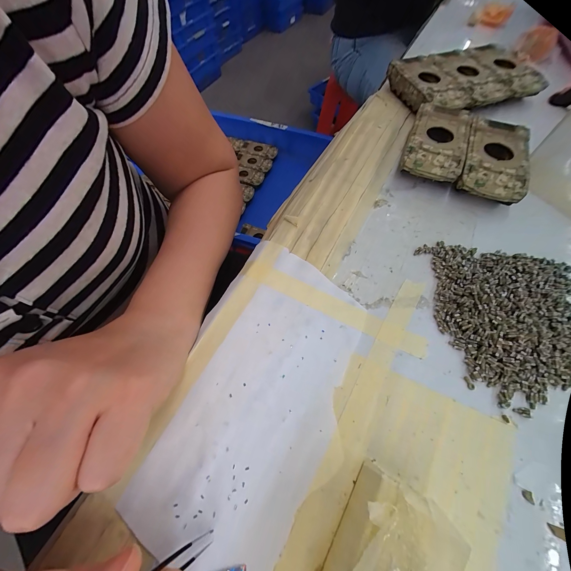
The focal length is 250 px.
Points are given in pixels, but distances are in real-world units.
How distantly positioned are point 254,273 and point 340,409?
0.110m

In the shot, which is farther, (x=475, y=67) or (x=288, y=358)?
(x=475, y=67)

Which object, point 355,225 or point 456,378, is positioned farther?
point 355,225

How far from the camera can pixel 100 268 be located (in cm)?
18.2

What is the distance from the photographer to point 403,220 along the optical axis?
21.9 cm

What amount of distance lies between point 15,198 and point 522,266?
32.5cm

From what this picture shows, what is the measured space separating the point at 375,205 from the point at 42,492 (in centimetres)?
26.1

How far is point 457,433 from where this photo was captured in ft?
0.483

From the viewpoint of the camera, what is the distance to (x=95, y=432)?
0.101m

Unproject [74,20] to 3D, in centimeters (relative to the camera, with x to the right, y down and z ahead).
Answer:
(-10.3, -13.0, 12.3)

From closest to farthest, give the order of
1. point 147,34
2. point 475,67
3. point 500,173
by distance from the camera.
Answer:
1. point 147,34
2. point 500,173
3. point 475,67

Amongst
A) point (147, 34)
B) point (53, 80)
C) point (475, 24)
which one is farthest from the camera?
point (475, 24)

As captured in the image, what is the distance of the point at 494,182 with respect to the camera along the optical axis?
0.208 metres

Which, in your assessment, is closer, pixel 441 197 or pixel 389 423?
pixel 389 423

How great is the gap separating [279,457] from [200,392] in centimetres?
6.0

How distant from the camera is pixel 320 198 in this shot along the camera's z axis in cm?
22.3

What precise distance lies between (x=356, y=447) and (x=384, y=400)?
0.104 feet

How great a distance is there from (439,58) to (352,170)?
205 millimetres

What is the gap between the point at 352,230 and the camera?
212mm

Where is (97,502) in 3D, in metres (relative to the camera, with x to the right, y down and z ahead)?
(-0.100, 0.115, 0.134)

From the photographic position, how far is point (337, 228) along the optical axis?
20.9 centimetres

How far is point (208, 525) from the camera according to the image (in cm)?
12.9

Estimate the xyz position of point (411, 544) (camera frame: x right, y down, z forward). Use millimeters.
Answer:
(51, 105, 101)
